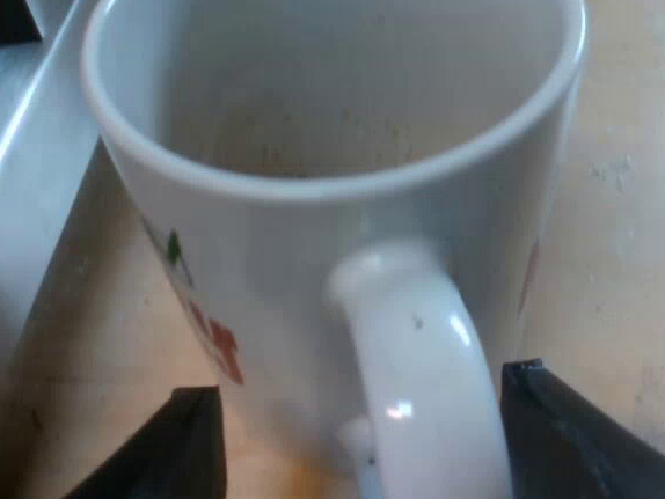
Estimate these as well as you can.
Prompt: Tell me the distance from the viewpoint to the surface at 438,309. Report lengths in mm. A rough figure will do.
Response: About 95 mm.

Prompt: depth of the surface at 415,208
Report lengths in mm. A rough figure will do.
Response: About 98 mm.

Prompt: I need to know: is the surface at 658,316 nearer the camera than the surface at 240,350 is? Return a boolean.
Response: False

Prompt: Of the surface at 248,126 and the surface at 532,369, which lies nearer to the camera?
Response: The surface at 532,369.

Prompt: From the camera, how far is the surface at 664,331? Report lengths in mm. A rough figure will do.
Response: About 183 mm.

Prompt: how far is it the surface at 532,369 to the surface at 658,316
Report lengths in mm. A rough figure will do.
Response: About 86 mm.

